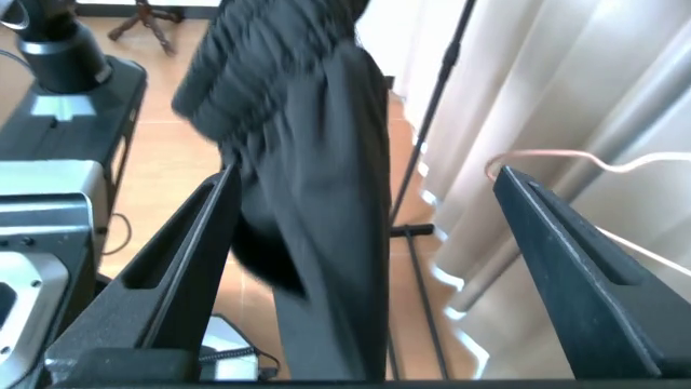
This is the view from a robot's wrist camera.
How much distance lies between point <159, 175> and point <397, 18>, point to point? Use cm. 139cm
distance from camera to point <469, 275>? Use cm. 128cm
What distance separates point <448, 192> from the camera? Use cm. 142cm
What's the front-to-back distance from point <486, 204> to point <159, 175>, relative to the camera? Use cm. 49cm
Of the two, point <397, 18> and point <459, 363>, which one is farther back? Point <397, 18>
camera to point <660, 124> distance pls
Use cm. 51cm
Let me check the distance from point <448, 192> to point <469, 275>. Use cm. 34cm
